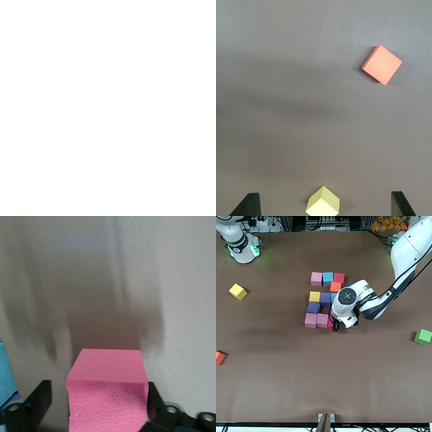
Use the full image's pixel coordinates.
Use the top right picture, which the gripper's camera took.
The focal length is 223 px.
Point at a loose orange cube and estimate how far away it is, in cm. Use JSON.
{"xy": [382, 64], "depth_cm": 47.1}
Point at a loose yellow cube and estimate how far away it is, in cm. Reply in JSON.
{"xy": [323, 206], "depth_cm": 56.5}
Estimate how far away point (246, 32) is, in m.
0.520
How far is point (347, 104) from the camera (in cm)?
55.5
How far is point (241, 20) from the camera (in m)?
0.514
